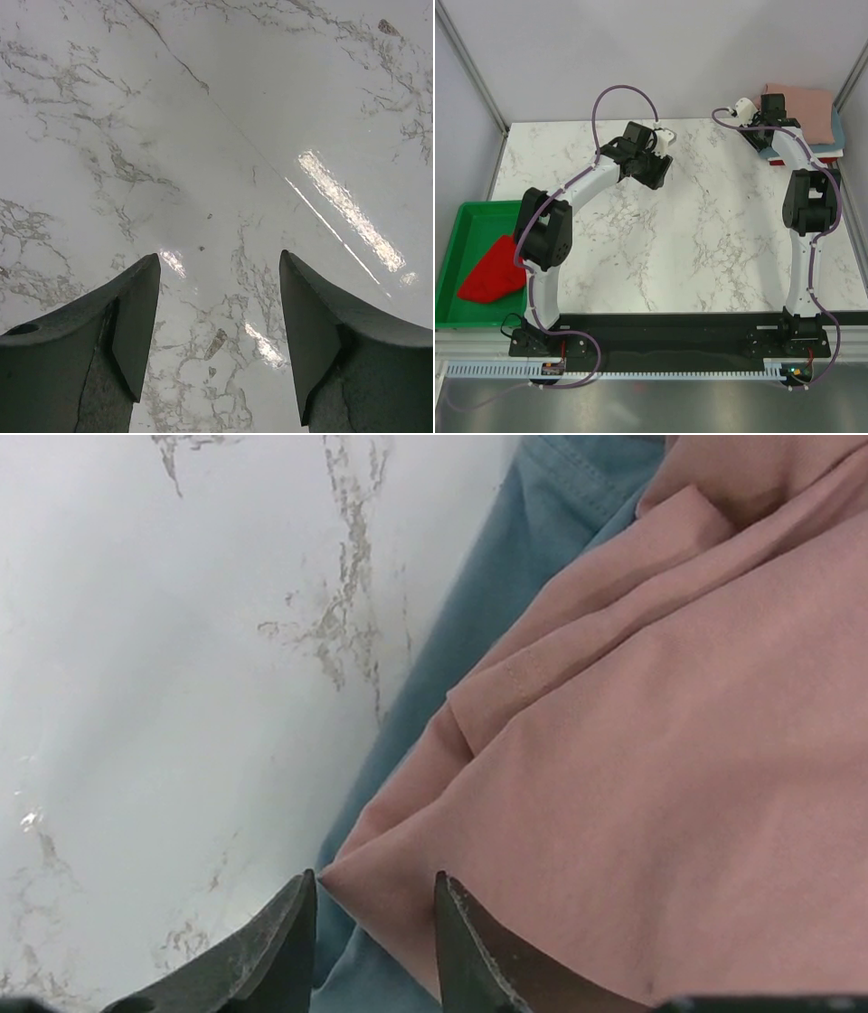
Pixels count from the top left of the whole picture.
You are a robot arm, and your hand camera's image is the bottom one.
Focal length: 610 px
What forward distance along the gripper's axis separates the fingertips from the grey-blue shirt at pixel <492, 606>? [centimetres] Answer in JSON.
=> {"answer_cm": 10.3}
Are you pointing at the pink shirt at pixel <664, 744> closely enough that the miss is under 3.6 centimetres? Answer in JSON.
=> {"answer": false}
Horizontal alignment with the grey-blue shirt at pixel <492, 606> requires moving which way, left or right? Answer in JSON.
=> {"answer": "right"}
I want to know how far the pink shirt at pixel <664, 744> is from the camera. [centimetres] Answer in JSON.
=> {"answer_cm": 16.1}
